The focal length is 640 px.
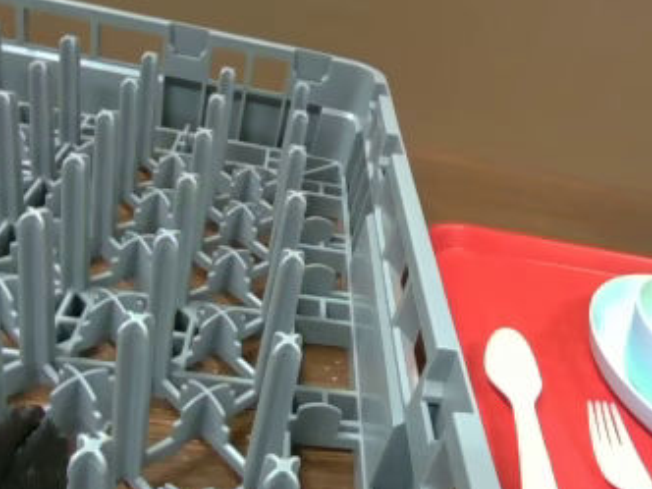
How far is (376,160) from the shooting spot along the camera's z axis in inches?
16.47

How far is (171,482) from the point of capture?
10.98 inches

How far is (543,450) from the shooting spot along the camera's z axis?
1.056 feet

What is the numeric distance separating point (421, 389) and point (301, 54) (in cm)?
33.1

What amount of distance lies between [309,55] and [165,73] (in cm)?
11.4

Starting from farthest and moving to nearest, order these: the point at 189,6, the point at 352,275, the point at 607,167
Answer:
1. the point at 607,167
2. the point at 189,6
3. the point at 352,275

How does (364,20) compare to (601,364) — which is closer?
(601,364)

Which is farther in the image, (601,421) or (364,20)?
(364,20)

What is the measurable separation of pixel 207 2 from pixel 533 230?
0.354m

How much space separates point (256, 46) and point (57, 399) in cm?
31.4

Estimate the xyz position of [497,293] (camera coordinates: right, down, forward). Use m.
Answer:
(0.122, 0.034, 0.446)

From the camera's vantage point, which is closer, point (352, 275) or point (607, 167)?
point (352, 275)

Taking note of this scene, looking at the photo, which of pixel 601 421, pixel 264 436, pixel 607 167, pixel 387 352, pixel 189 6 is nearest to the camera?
pixel 264 436

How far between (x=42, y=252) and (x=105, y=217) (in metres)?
0.113

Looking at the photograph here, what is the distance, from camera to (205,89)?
0.511 meters

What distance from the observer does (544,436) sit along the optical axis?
341mm

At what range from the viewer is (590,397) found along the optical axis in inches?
14.67

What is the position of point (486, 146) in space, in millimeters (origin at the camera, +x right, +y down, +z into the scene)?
(166, -102, 646)

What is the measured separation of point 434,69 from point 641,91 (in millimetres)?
210

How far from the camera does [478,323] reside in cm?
41.6

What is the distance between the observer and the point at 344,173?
0.520 m

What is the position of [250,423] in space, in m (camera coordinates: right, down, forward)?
(-0.035, 0.084, 0.310)

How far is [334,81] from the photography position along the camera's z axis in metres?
0.507
